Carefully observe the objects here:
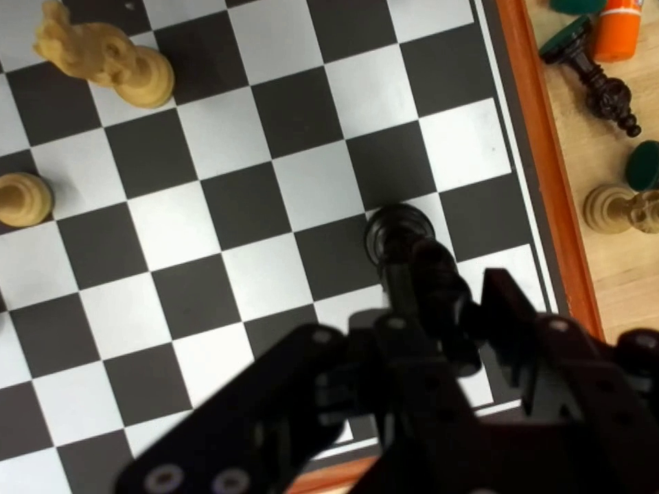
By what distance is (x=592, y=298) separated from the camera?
0.875 ft

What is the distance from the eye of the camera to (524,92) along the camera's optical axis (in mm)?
258

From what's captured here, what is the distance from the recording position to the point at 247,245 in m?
0.271

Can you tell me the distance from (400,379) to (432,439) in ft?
0.057

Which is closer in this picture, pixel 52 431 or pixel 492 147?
pixel 492 147

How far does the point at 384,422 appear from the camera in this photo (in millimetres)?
110

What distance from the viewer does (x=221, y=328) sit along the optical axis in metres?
0.276

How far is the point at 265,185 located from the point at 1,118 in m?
0.139

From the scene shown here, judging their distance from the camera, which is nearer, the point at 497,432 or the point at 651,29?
the point at 497,432

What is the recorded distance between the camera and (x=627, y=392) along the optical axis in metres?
0.092

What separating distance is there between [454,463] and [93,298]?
0.822 feet

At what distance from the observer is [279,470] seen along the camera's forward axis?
98mm

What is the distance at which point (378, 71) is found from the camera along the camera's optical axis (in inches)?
10.12

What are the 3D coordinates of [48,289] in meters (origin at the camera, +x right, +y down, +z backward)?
(-0.149, 0.023, -0.278)

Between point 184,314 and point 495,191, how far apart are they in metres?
0.179

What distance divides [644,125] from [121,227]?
29.0cm

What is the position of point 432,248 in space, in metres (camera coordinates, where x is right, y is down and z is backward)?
(0.040, 0.001, -0.193)

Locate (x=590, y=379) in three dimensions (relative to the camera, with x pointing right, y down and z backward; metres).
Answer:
(0.051, 0.026, -0.095)

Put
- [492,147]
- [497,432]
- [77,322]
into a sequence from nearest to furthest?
1. [497,432]
2. [492,147]
3. [77,322]

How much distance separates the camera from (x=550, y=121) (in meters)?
0.261

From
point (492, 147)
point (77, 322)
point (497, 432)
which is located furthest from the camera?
point (77, 322)

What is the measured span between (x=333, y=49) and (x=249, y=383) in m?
0.202
